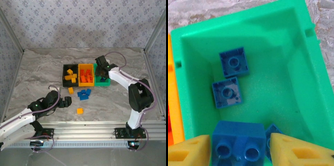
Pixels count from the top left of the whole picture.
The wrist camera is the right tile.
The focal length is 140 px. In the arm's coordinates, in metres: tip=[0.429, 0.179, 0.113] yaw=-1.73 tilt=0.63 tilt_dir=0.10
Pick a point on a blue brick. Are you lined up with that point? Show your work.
Blue brick: at (238, 143)
Going straight down, the gripper lands at: (240, 141)
Offset right in the image ~ -0.001 m
Offset up in the image ~ 0.000 m
Image right, in the arm's axes = (cos(yaw), sin(yaw)) = (cos(-1.73), sin(-1.73)) = (-0.159, -0.987)
Image up, in the arm's axes = (-sin(yaw), cos(yaw)) = (0.987, -0.159)
Move = offset right * image right + offset up * image up = -0.001 * (-0.159, -0.987) + 0.000 * (0.987, -0.159) = (0.000, 0.001) m
Target = tip + move = (0.429, 0.179) + (0.000, 0.001) = (0.429, 0.180) m
Length of the move = sqrt(0.000**2 + 0.001**2) = 0.001 m
Lined up (within 0.02 m)? 0.001 < 0.02, so yes
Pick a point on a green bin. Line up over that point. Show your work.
Green bin: at (304, 83)
Going straight down, the gripper lands at: (240, 141)
Offset right in the image ~ 0.053 m
Offset up in the image ~ 0.044 m
Image right, in the arm's axes = (cos(yaw), sin(yaw)) = (cos(-1.73), sin(-1.73)) = (-0.159, -0.987)
Image up, in the arm's axes = (-sin(yaw), cos(yaw)) = (0.987, -0.159)
Move = offset right * image right + offset up * image up = 0.053 * (-0.159, -0.987) + 0.044 * (0.987, -0.159) = (0.035, -0.059) m
Target = tip + move = (0.429, 0.179) + (0.035, -0.059) = (0.464, 0.120) m
Length of the move = sqrt(0.035**2 + (-0.059)**2) = 0.069 m
Lined up before moving (within 0.02 m)? 0.069 >= 0.02, so no
